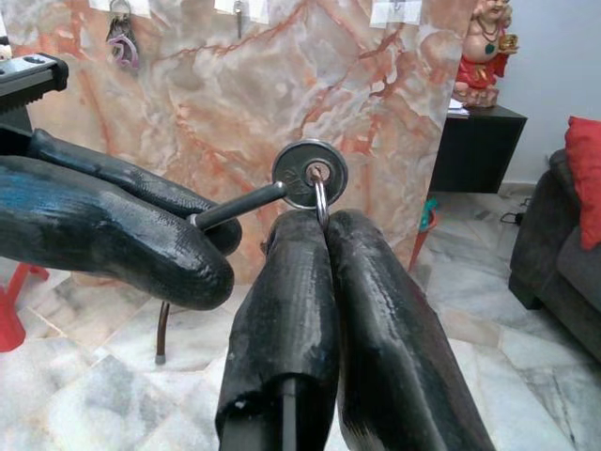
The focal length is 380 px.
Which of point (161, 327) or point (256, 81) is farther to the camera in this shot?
point (161, 327)

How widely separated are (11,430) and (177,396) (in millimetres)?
361

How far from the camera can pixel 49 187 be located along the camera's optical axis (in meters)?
0.103

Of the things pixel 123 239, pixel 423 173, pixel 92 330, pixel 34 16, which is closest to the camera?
pixel 123 239

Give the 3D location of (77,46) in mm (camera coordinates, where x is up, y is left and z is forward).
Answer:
(326, 441, 743)

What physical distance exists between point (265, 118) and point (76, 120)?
15.71 inches

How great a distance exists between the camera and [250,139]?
0.855 meters

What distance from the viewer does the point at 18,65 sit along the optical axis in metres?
0.145

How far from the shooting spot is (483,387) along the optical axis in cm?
105.2

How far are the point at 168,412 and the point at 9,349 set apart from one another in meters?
0.501

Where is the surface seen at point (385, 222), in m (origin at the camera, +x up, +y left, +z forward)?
(-0.022, -0.217, 0.983)

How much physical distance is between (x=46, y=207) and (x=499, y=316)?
1.452 m

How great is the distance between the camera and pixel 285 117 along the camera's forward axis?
844 mm

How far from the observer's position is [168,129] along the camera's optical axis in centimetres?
82.7

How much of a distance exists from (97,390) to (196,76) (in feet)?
2.693

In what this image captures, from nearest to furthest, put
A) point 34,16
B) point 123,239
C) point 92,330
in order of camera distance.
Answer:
point 123,239 → point 34,16 → point 92,330

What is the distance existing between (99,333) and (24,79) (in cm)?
116.3

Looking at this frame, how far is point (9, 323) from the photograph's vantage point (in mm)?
1022

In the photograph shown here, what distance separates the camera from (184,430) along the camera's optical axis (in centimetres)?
89.1

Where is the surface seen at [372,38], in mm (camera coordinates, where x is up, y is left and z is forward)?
(365, -147, 796)

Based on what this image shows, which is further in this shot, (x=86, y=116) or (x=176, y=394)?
(x=176, y=394)

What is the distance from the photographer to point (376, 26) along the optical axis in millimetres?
788

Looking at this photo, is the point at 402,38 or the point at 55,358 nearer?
the point at 402,38
